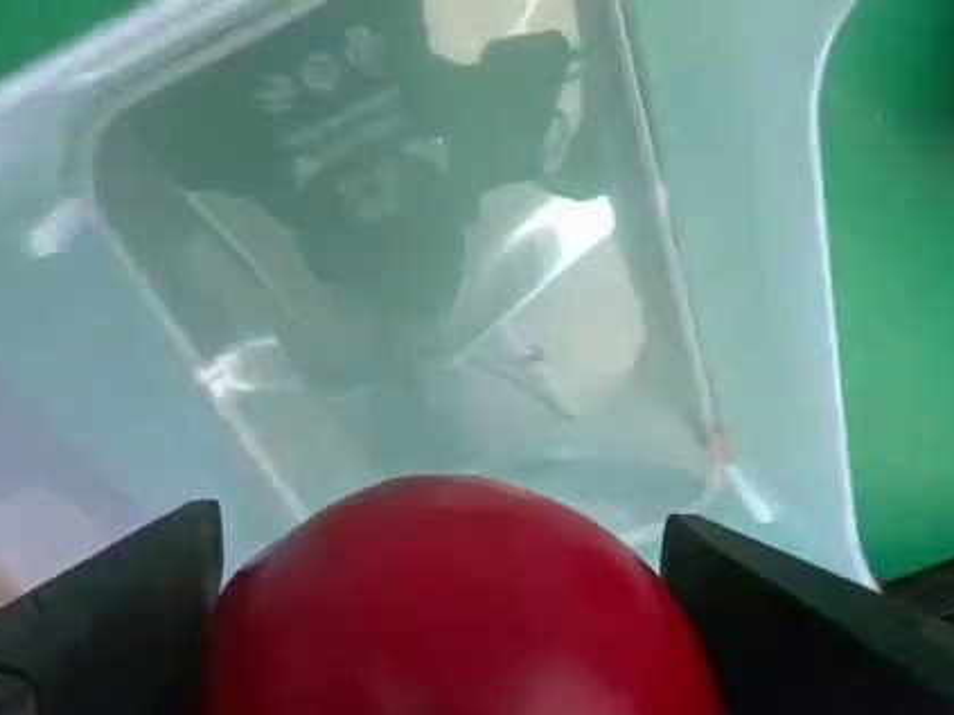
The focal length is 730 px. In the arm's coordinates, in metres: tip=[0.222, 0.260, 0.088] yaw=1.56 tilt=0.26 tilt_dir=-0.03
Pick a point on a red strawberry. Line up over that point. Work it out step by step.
Red strawberry: pixel (447, 643)
Spot straight below the gripper: (429, 280)
Gap right in the picture ≈ -0.004 m
Gap up in the picture ≈ 0.021 m, after correcting for the viewing angle (in raw pixels, the point is below the landing spot)
Picture right, in the arm's axes = (cos(yaw), sin(yaw)) = (cos(1.56), sin(1.56)) = (0.011, 1.000)
Picture up, in the arm's axes = (-sin(yaw), cos(yaw)) = (-1.000, 0.011)
Move = gap right × picture right + gap up × picture up = -0.004 × (0.011, 1.000) + 0.021 × (-1.000, 0.011) = (-0.021, -0.004) m
Goal = tip + move = (0.222, 0.260) + (-0.021, -0.004) = (0.201, 0.256) m
Distance to move = √((-0.021)² + (-0.004)²) = 0.021 m
Lined up before the move (within 0.02 m)? 0.021 ≥ 0.02, so no
